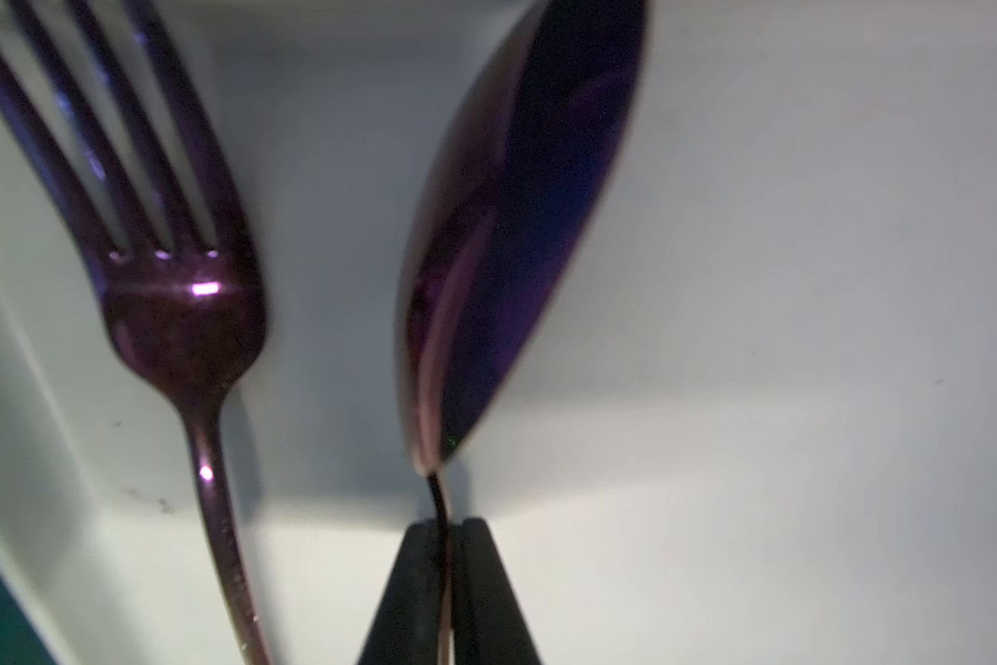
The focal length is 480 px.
- the white tray at (x=785, y=474) forward separation from the gripper tips along the tool axis: 0.7 in
- the fork at (x=177, y=291) above/below tool axis (wrist cam): 2.3 in up
- the white tray at (x=785, y=474) sideways correction: 2.9 in right
- side offset from the fingertips to the fork at (x=177, y=291): 1.6 in left
